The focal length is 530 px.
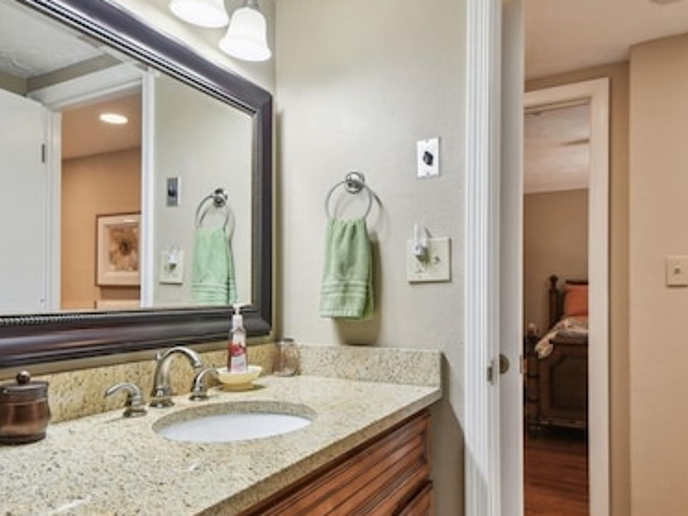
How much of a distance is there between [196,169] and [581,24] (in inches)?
62.0

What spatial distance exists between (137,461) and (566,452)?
376 centimetres

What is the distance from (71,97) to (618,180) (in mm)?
2144

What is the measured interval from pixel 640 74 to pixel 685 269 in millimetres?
794

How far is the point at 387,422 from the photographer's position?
3.73 ft

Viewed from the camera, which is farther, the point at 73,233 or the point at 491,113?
the point at 491,113

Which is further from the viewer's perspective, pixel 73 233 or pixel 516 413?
pixel 516 413

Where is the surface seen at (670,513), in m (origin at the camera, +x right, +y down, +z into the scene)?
(1.25, 0.99, 2.16)

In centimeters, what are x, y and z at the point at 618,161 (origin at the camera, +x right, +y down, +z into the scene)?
(114, -40, 238)

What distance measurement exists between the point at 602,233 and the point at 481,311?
1168 mm

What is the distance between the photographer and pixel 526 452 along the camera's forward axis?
3.79 m

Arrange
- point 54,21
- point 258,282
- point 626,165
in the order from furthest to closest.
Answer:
1. point 626,165
2. point 258,282
3. point 54,21

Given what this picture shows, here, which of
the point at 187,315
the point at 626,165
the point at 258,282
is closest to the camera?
the point at 187,315

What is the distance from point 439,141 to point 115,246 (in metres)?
0.93

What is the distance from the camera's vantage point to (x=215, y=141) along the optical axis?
155 cm

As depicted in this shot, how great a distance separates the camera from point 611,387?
2.34 m

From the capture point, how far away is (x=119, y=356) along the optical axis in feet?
3.86

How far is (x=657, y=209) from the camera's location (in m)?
2.25

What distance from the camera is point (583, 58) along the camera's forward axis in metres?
2.40

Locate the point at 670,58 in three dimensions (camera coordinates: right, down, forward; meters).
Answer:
(1.26, -0.78, 2.26)

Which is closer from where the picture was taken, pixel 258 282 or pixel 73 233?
pixel 73 233

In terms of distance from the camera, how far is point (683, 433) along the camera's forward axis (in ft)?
7.09

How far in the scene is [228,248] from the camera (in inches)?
62.7
